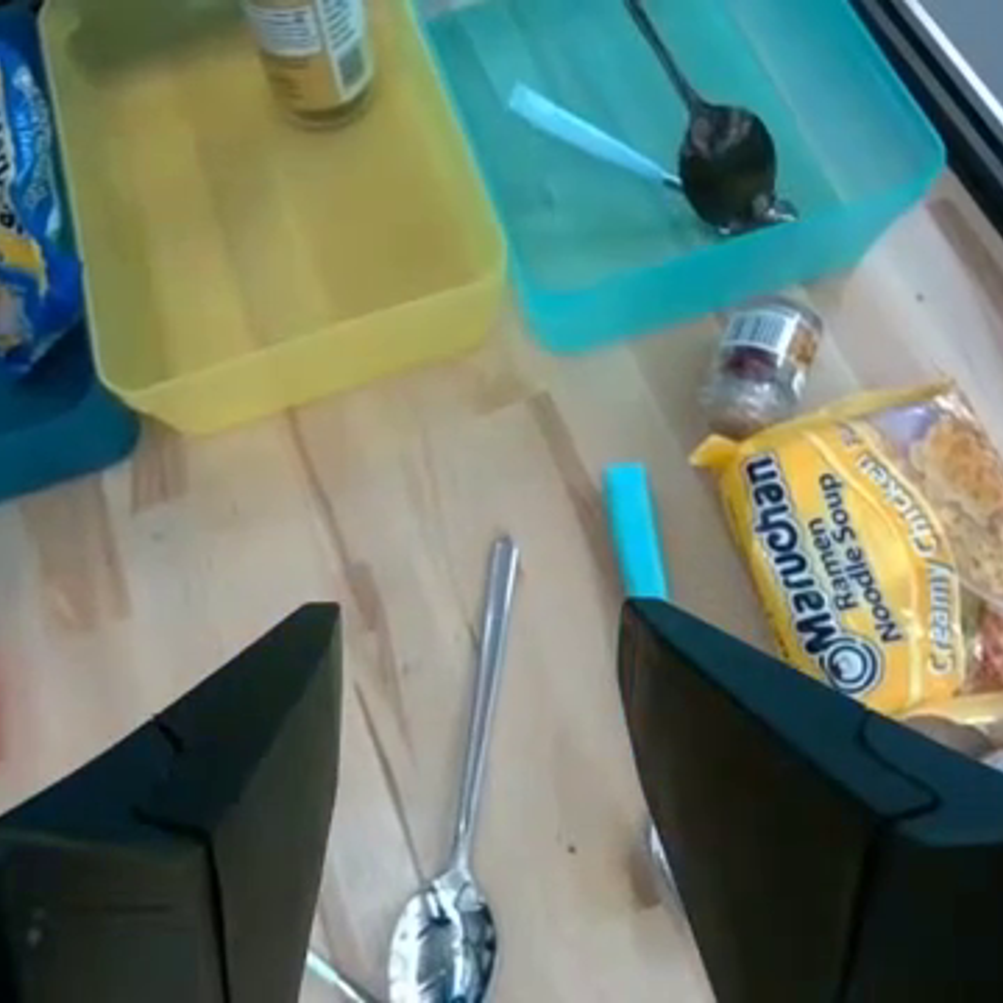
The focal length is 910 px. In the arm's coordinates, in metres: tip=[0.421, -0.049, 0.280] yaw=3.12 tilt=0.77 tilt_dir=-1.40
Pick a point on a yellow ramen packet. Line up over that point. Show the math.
Yellow ramen packet: at (923, 608)
Going straight down, the gripper lands at: (568, 801)
Offset right in the picture ≈ 0.137 m
Offset up in the picture ≈ 0.065 m
Picture right, in the arm's axes = (cos(yaw), sin(yaw)) = (cos(3.12), sin(3.12)) = (-1.000, 0.022)
Picture up, in the arm's axes = (-sin(yaw), cos(yaw)) = (-0.022, -1.000)
Move = offset right × picture right + offset up × picture up = 0.137 × (-1.000, 0.022) + 0.065 × (-0.022, -1.000) = (-0.138, -0.062) m
Target = tip + move = (0.421, -0.049) + (-0.138, -0.062) = (0.283, -0.111) m
Distance to move = √((-0.138)² + (-0.062)²) = 0.151 m
Already lined up (within 0.02 m)? 0.151 ≥ 0.02, so no
